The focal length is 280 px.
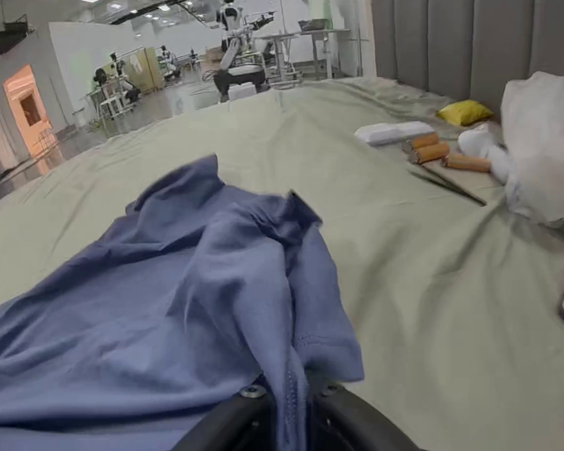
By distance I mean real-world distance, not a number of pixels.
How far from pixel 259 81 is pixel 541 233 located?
3904 mm

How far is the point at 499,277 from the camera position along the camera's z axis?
191 millimetres

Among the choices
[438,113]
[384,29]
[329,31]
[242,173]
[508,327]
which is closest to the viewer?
[508,327]

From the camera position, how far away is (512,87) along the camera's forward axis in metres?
0.26

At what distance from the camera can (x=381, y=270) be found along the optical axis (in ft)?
0.73

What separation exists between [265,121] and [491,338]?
1.896ft

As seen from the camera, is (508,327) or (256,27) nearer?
(508,327)

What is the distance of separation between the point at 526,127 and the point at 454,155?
134mm

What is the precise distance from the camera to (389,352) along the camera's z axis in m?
0.17

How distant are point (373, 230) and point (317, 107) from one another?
464 millimetres

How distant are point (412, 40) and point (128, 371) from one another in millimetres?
910

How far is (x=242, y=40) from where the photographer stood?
3319mm

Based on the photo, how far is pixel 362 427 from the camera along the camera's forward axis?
60 millimetres

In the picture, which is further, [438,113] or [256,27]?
[256,27]

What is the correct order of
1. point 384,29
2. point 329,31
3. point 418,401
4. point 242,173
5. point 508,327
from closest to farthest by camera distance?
point 418,401, point 508,327, point 242,173, point 384,29, point 329,31

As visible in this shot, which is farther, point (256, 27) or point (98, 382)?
point (256, 27)

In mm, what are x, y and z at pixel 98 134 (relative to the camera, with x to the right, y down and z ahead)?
(-3245, -1673, 4113)

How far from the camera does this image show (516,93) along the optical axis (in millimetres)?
249

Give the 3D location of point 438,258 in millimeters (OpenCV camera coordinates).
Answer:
(139, 27, 220)

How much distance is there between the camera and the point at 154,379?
14.2 cm

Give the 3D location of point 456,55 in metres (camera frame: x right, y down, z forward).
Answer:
(0.396, -0.412, 0.489)

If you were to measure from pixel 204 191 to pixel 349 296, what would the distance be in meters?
0.22

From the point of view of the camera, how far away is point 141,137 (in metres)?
0.75
